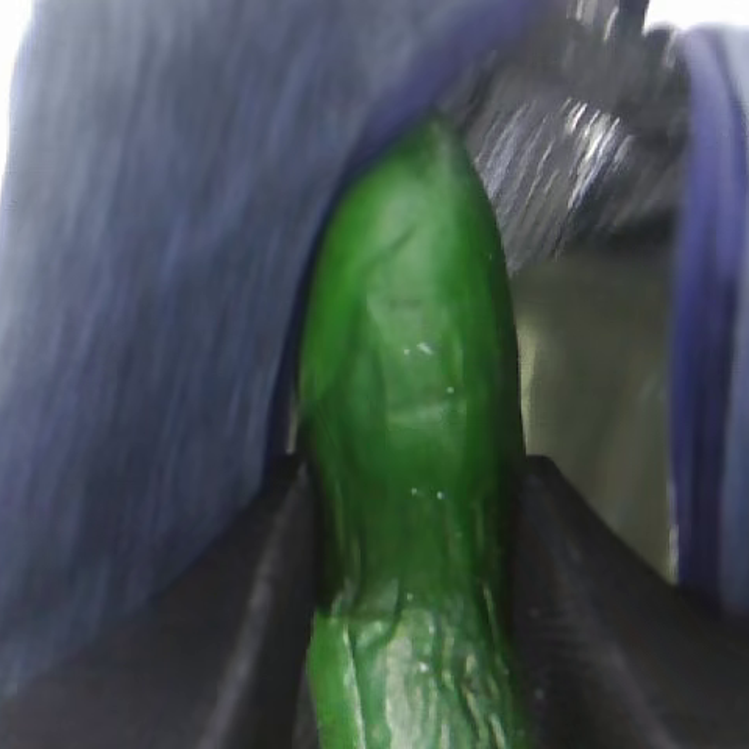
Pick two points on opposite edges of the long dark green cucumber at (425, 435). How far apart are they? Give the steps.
Physical size ≈ 3.2 cm
Edge pixels: (301, 436), (522, 435)
Size in the image = √((522 − 301)² + (436 − 435)²) = 221 px
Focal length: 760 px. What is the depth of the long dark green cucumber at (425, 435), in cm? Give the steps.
Depth = focal length × physical size / size in the image = 760 × 3.2 / 221 = 11.0 cm
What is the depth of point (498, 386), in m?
0.108
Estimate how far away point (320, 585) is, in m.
0.108
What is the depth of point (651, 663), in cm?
6.7
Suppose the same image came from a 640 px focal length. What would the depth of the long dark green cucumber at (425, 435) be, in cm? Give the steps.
Depth = focal length × physical size / size in the image = 640 × 3.2 / 221 = 9.3 cm
